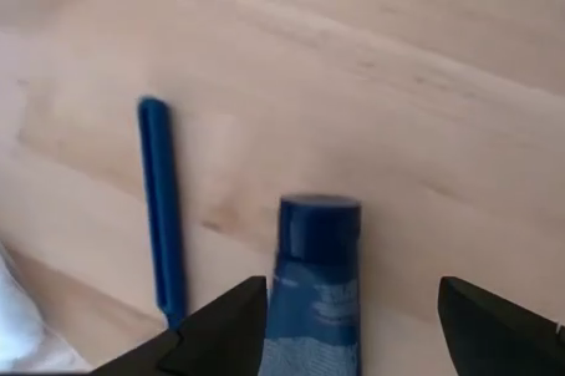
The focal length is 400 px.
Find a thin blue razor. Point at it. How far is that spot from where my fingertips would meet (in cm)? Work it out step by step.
Where the fingertips would meet: pixel (356, 298), depth ~ 11.0 cm
Thin blue razor: pixel (161, 198), depth ~ 16.0 cm
Ahead = object depth - fingertip depth = 16.0 - 11.0 = 5.0 cm
Right of the fingertips ~ -7.3 cm
Down from the fingertips ~ -3.1 cm
Total distance = sqrt(ahead**2 + right**2 + down**2) = sqrt(5.0**2 + (-7.3)**2 + (-3.1)**2) = 9.4 cm
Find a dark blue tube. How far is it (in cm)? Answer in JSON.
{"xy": [316, 310], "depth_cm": 13.6}
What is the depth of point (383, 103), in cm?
15.0
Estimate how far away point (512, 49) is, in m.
0.14
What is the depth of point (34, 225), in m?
0.18
